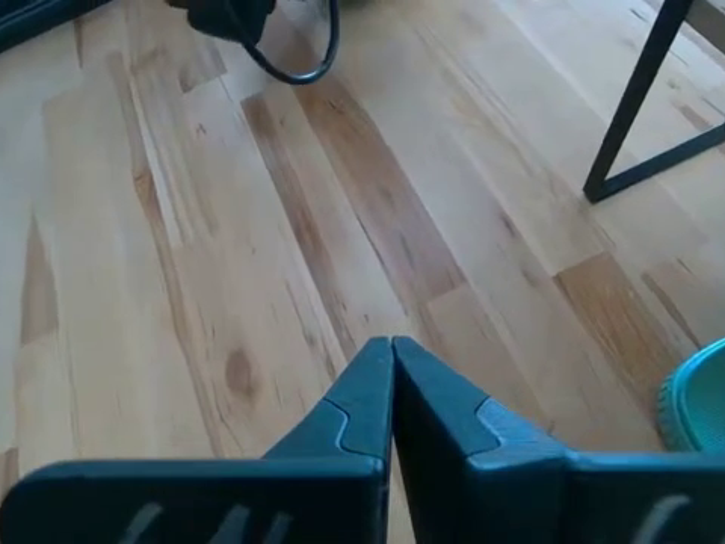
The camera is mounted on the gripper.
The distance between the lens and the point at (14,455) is 0.31 meters.
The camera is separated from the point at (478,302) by 0.30 meters.
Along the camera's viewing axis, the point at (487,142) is 0.35 meters out.
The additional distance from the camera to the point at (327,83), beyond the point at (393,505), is 0.14 meters.
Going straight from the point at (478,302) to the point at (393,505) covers 0.13 meters.
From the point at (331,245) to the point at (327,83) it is 0.15 meters.
